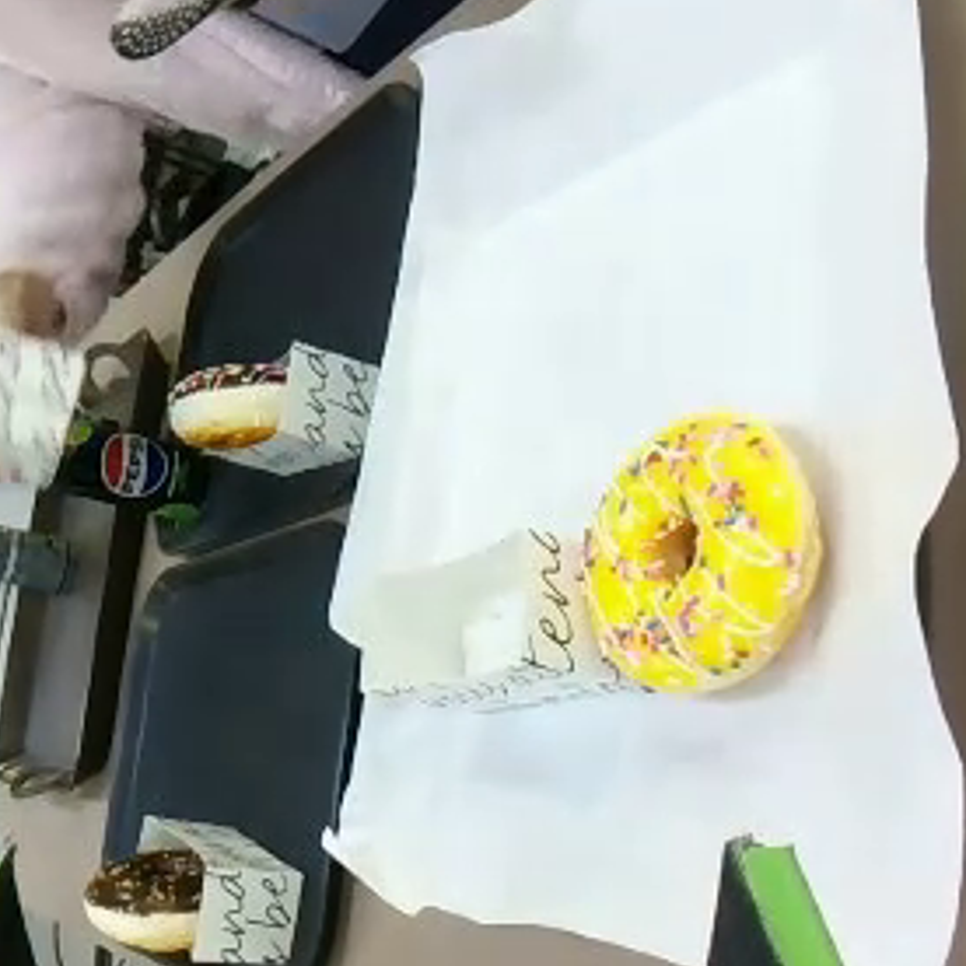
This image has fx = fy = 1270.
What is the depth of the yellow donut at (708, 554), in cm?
40.3
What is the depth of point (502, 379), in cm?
52.3
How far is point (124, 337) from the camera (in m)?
1.12
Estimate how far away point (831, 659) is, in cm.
35.7
